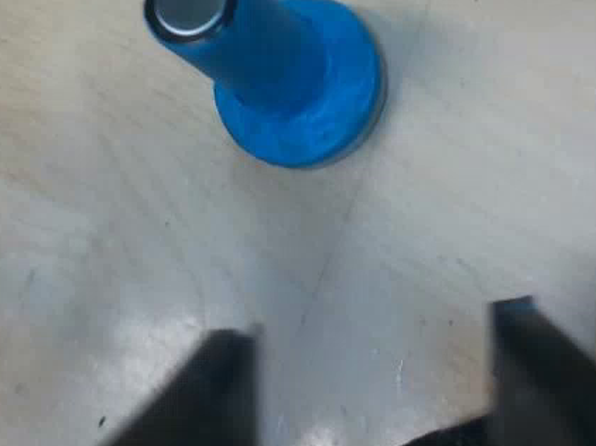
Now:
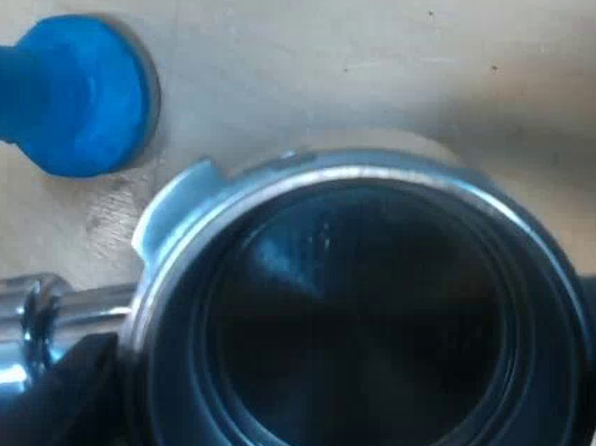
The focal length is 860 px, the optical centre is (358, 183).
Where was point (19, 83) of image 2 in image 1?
[275, 27]
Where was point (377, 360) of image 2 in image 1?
out of view
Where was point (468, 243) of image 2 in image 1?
out of view
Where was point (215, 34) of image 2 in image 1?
[463, 42]
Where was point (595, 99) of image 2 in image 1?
out of view
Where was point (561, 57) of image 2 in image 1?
out of view
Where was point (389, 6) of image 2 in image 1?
out of view
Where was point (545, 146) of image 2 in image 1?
out of view
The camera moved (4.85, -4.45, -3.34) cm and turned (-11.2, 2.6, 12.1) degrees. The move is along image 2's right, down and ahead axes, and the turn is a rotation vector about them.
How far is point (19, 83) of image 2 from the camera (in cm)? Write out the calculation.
Match in image 1: (275, 27)
Lens distortion: small
Corrected for the turn = (275, 27) rotated by (11.2, -2.6, -12.1) degrees = (179, -129)
Parallax in y = -129 - 83 = -212 px
Pixels from centre = -129 - 183 = -312 px
Depth = (focal length * move down - pixels from centre * move ahead) / parallax = (860 * (-4.45) - (-312) * (-3.34)) / (-212) = (-3827 - 1042.08) / (-212) = -4869.08 / (-212) = 23.0 cm
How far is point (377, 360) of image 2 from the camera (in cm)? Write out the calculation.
Match in image 1: out of view, so can't triangulate
Estimated depth: about 12.3 cm
